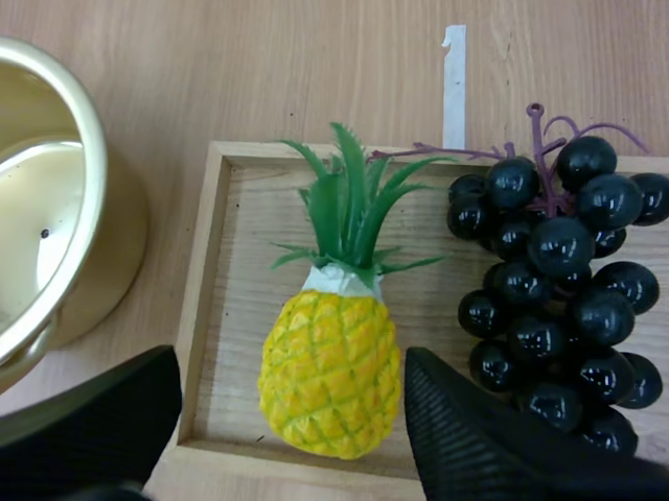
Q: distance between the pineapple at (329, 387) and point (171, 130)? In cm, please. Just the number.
19.0
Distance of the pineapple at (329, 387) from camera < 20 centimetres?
yes
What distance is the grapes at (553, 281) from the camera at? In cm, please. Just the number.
15.0
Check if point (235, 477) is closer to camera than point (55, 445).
no
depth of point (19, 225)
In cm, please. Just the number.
24.2
